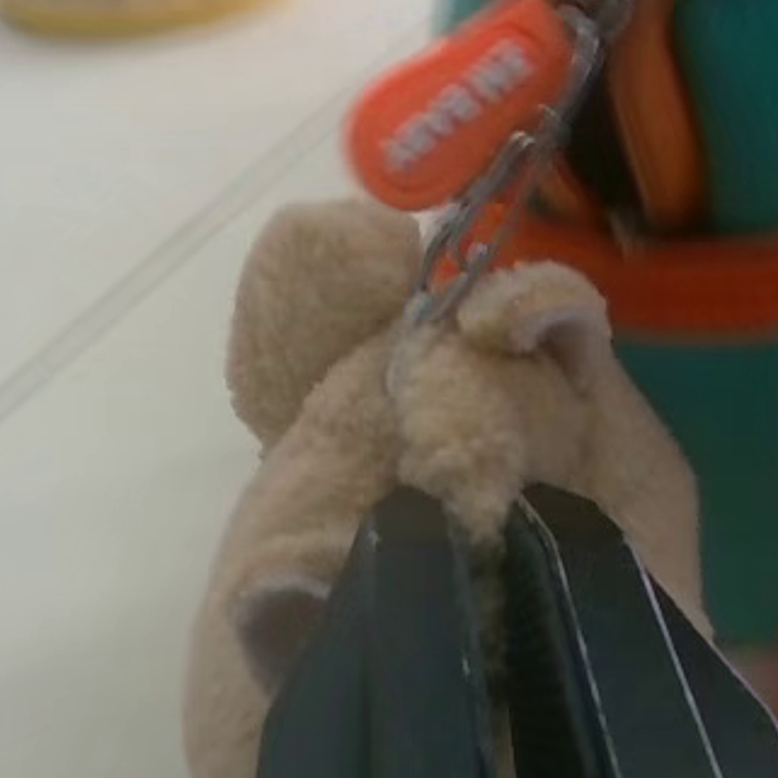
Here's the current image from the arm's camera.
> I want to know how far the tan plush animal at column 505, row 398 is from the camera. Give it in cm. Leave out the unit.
9.6
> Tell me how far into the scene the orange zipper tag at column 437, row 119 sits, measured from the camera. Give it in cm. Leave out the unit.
9.9
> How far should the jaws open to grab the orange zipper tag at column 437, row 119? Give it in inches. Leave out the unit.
0.5
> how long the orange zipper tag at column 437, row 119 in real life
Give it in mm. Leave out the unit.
27
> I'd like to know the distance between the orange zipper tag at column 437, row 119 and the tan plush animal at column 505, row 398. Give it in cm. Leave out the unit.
3.0
